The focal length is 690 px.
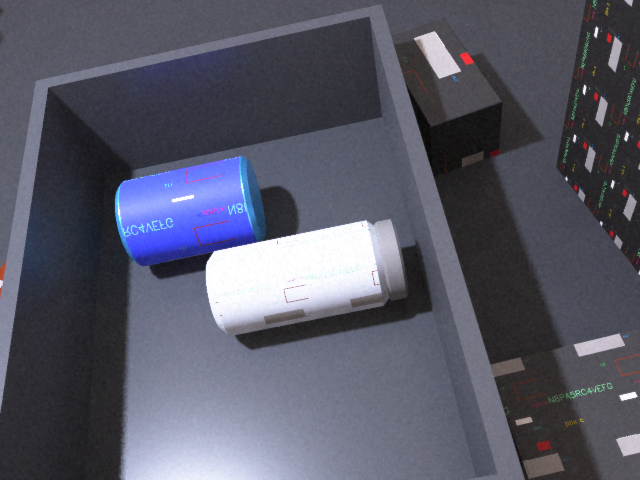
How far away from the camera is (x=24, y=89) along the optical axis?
0.779m

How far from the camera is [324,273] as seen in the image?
49.9 centimetres

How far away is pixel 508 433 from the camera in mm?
358

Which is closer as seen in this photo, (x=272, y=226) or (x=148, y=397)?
(x=148, y=397)

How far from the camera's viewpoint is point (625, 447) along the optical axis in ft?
1.448

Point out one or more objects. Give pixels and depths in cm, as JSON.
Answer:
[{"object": "can", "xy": [190, 211], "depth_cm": 54.7}]

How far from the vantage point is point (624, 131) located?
0.474 meters

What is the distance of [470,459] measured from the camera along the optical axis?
1.536 ft

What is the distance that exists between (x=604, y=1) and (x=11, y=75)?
0.647 m

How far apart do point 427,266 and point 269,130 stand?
23.4cm

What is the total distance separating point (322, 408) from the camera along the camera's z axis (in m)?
0.506

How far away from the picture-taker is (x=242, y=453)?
1.629 feet

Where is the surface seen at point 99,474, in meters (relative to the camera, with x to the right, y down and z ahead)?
(-0.161, 0.171, 0.505)

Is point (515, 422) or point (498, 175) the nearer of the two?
point (515, 422)

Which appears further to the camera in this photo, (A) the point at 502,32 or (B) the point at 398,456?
(A) the point at 502,32

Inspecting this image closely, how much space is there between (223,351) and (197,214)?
0.362 feet

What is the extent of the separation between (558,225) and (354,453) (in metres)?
0.249

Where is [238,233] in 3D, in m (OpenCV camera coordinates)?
(-0.066, -0.005, 0.556)
